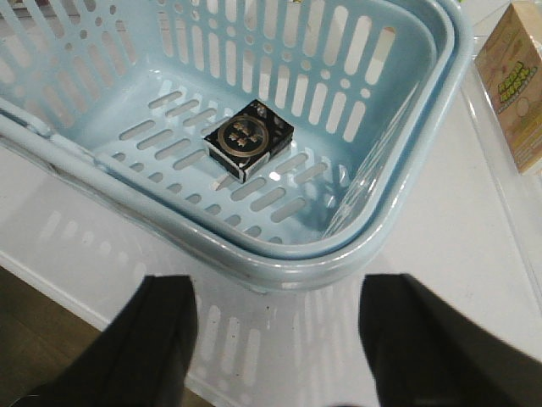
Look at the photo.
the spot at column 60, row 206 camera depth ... 394 mm
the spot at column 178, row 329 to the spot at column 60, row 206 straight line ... 347 mm
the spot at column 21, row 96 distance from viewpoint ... 339 mm
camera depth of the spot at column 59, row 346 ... 1048 mm
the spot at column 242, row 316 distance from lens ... 356 mm
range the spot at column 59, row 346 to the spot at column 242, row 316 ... 896 mm
